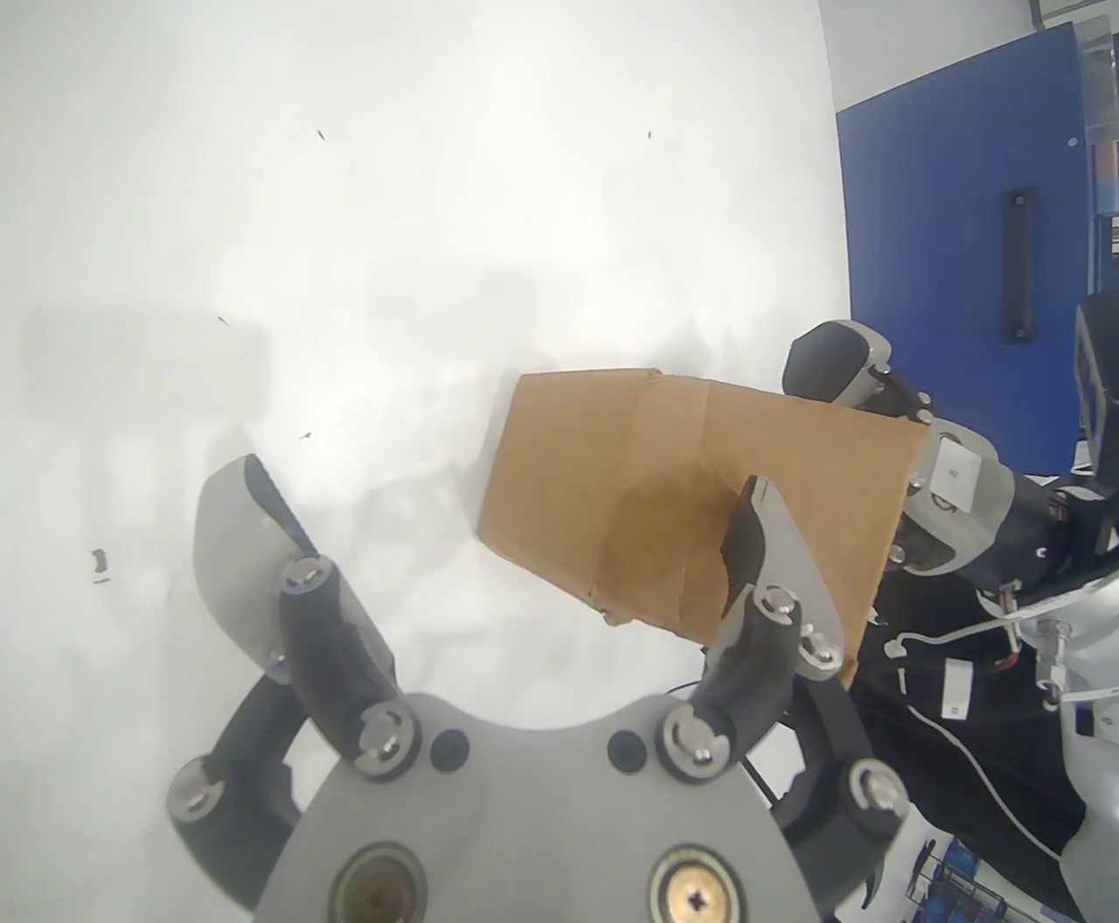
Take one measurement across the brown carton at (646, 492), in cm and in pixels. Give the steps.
Physical size: about 14.4 cm
Opposite edges: (497, 454), (885, 554)
Size in the image = sqrt((885 - 497)^2 + (554 - 454)^2) = 401 px
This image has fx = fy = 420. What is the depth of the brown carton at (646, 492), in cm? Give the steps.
Depth = focal length * physical size / size in the image = 420 * 14.4 / 401 = 15.1 cm
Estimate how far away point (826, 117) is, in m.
0.319
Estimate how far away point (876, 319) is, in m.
0.457
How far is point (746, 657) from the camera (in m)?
0.072
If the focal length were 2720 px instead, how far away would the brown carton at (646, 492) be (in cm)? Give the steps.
Depth = focal length * physical size / size in the image = 2720 * 14.4 / 401 = 97.7 cm
